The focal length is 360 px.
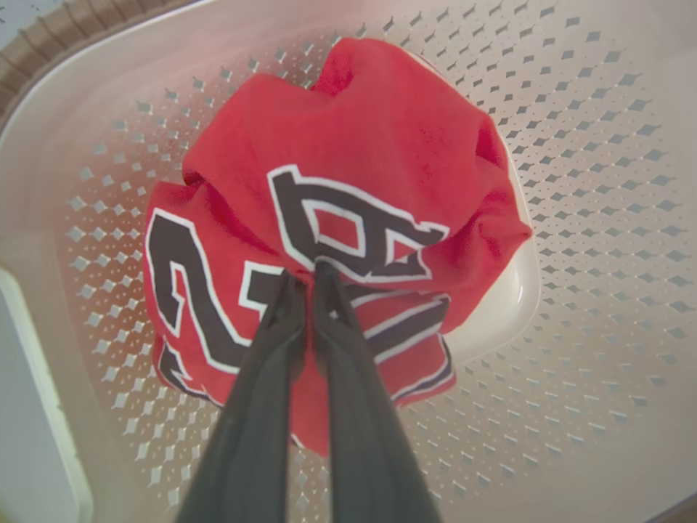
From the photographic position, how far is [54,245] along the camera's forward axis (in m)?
0.132

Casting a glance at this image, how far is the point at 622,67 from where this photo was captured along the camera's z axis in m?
0.179

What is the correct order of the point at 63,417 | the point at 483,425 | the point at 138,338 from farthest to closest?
1. the point at 483,425
2. the point at 138,338
3. the point at 63,417

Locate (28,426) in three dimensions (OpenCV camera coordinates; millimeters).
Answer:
(-270, 141, 274)

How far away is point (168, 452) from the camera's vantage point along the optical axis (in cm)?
16.2

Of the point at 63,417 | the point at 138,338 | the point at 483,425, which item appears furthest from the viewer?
the point at 483,425

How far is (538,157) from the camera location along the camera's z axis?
0.847 feet

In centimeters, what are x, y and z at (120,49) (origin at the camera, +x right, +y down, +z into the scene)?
(-8.3, -7.8, 11.9)

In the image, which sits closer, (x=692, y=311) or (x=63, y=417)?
(x=63, y=417)

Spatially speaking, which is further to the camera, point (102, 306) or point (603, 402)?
point (603, 402)

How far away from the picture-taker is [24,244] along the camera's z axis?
0.121 meters

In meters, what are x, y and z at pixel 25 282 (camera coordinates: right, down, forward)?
(-0.120, 0.008, 0.120)

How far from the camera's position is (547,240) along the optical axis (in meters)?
0.275

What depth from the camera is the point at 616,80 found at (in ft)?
0.609

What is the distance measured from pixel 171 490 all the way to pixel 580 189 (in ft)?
0.943

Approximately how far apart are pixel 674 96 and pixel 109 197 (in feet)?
0.872

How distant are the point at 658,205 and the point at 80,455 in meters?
0.295

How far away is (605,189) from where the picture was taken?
0.222m

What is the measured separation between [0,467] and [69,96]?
343 millimetres

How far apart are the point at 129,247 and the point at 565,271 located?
28.1cm

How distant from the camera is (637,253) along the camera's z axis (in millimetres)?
215

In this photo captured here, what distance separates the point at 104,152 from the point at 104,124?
12 mm

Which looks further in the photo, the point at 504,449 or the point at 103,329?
the point at 504,449
